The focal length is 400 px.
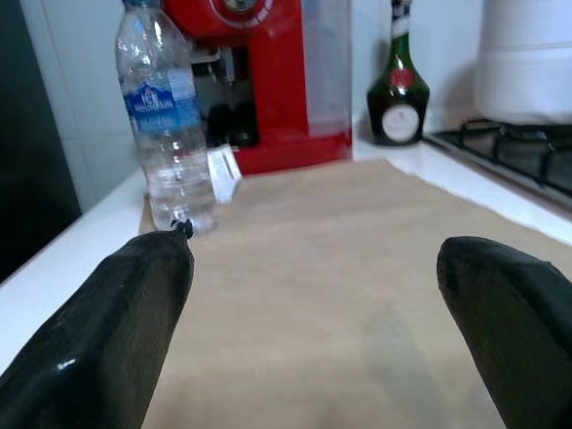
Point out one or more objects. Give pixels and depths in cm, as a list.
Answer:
- large white pot (535,54): 48.9 cm
- small white tag (225,167): 47.2 cm
- dark green bottle (399,73): 60.3 cm
- red coffee machine (263,63): 47.3 cm

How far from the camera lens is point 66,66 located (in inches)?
25.64

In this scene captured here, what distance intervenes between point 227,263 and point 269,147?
25.2cm

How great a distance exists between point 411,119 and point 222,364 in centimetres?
52.1

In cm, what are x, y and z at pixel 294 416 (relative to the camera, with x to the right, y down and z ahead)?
(0.4, 9.5, 18.7)

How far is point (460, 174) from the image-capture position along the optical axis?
1.515ft

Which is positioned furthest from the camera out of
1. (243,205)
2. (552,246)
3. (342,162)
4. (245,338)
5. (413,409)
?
(342,162)

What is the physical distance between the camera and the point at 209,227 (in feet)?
1.188

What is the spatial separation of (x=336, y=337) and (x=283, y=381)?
3.9 centimetres

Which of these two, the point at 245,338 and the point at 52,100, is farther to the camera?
the point at 52,100

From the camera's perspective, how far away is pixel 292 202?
0.410 meters

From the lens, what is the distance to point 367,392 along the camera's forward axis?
193 mm

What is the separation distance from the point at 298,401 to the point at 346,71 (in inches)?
18.00

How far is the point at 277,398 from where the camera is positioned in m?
0.196

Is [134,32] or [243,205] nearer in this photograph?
[134,32]

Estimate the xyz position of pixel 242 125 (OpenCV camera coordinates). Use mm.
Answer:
(-59, -121, 537)

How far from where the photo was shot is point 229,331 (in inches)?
9.22

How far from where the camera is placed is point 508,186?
1.349ft
